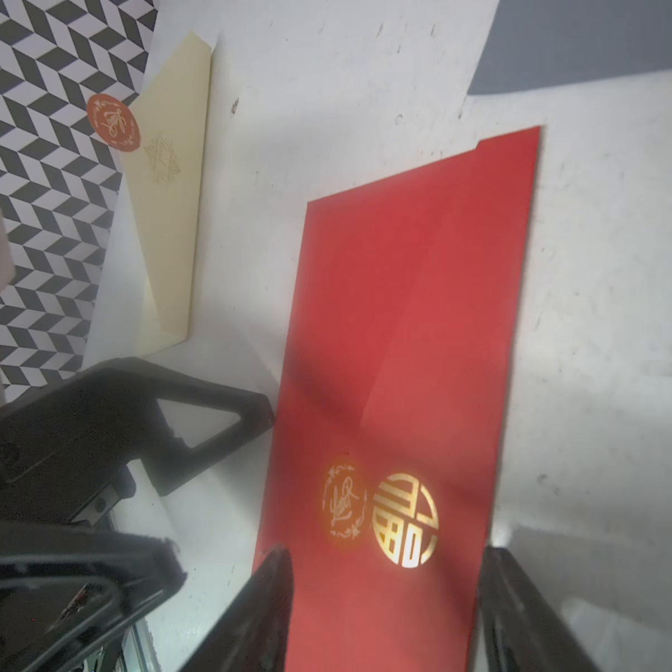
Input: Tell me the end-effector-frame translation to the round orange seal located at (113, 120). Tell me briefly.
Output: Shift 15.2 cm left, 10.3 cm up and 19.2 cm forward.
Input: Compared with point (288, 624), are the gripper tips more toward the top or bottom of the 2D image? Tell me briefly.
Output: The gripper tips are closer to the top edge than point (288, 624).
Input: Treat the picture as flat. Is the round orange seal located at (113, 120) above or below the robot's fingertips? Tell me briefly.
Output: The round orange seal located at (113, 120) appears above the robot's fingertips in the picture.
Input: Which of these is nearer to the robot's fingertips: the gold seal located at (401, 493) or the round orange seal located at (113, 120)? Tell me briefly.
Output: The gold seal is the nearer one.
